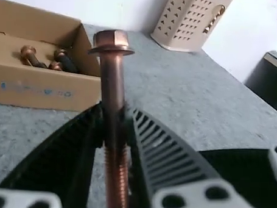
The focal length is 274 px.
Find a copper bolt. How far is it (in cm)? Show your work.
Location: (112, 124)
Edges: (109, 30), (127, 192)
Size in the image = √((127 - 109)² + (192 - 30)²) = 163 px
Real size ≈ 7.0 cm
Depth = focal length × real size / size in the image = 274 × 7.0 / 163 = 11.8 cm
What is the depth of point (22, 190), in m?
0.077
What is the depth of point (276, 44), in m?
1.119
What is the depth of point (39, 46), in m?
0.406
